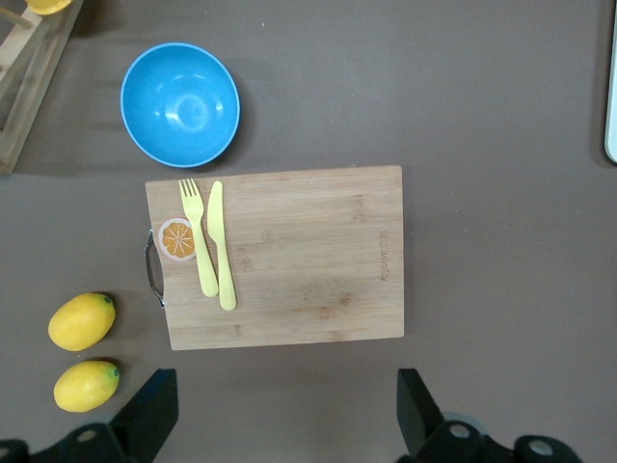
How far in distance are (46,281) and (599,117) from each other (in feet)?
2.52

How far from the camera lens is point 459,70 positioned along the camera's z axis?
462mm

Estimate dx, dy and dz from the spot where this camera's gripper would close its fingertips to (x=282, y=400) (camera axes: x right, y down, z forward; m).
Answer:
(-0.032, 0.185, 0.392)

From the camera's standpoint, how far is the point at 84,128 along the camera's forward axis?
1.556 ft

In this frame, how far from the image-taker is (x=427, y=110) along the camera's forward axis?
1.547 feet

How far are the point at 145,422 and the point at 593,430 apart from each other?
70.3 cm

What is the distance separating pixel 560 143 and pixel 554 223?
0.11m

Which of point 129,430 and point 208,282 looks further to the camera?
point 208,282

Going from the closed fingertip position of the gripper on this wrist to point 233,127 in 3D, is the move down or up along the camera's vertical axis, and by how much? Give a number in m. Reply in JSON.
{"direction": "up", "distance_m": 0.185}

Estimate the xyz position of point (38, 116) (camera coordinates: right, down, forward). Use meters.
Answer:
(-0.348, -0.152, 0.471)

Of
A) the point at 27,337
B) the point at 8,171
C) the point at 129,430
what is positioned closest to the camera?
the point at 129,430

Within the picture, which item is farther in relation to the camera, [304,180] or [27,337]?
[27,337]

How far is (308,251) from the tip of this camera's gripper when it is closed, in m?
0.33

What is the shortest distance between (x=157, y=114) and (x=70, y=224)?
7.78 inches

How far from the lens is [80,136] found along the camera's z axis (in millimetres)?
476

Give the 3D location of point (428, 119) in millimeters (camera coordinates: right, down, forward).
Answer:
(149, -148, 474)

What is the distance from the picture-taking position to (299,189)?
0.48 m

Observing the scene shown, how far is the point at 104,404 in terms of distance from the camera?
0.56 metres

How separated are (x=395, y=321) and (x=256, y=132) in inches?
12.38

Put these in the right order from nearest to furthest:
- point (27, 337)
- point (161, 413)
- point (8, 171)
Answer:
1. point (161, 413)
2. point (8, 171)
3. point (27, 337)

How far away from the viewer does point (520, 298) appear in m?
0.52

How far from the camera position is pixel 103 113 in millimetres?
471

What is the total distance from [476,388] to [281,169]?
0.43 metres

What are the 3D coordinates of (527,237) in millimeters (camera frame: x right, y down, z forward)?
(295, 3, 506)

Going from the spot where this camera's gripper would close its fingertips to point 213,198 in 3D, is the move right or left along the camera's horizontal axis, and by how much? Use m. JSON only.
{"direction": "left", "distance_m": 0.115}

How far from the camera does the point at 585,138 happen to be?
0.48 m

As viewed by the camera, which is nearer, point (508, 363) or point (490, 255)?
point (490, 255)
